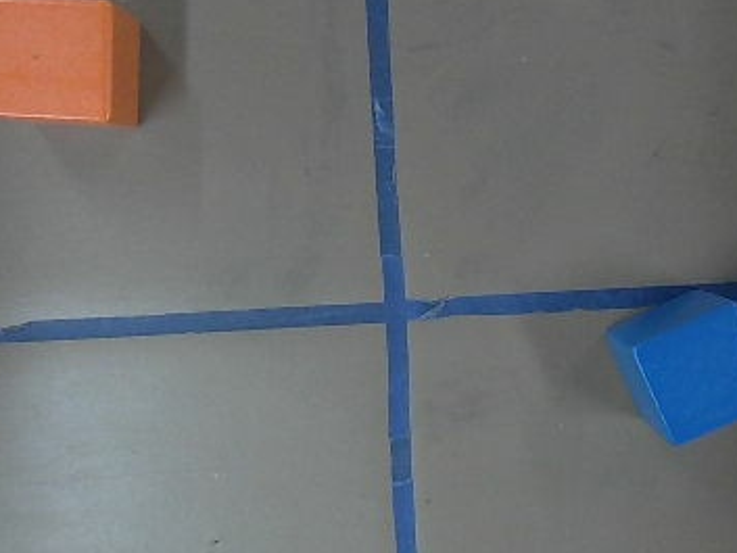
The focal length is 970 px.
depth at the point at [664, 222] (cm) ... 45.4
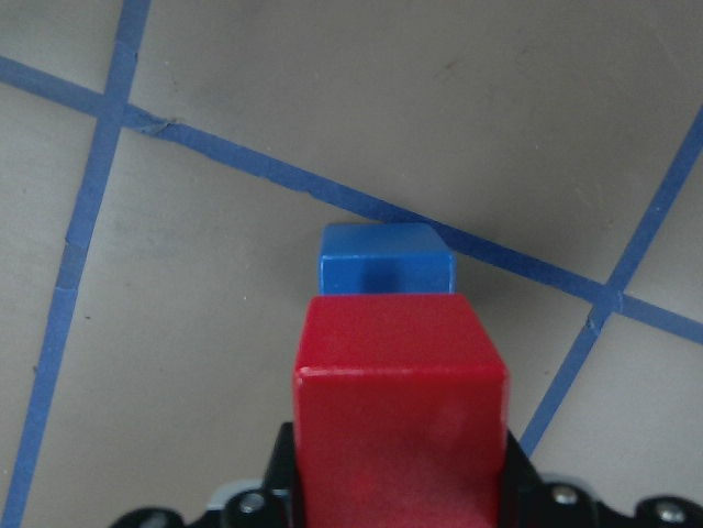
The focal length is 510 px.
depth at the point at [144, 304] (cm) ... 23.6
